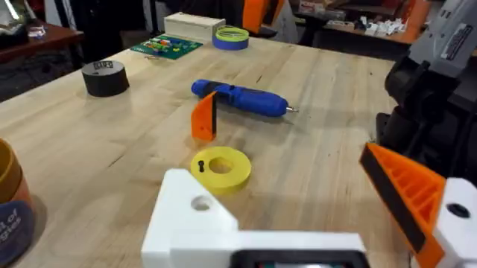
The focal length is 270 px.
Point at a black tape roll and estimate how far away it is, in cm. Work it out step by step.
Pixel: (104, 77)
Endpoints: (85, 83), (125, 73)
Size in the image = sqrt((125 - 85)^2 + (83 - 73)^2) = 41 px
Real size: about 8.3 cm
Distance from the camera = focal length * real size / size in the image = 270 * 8.3 / 41 = 54.7 cm
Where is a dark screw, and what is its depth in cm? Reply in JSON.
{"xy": [200, 165], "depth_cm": 38.3}
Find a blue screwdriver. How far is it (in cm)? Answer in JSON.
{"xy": [242, 97], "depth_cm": 53.5}
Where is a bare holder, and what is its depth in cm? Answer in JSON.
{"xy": [190, 216], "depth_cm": 12.3}
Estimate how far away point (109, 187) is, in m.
0.374
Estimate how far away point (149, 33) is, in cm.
239.1
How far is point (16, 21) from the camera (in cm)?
122.0
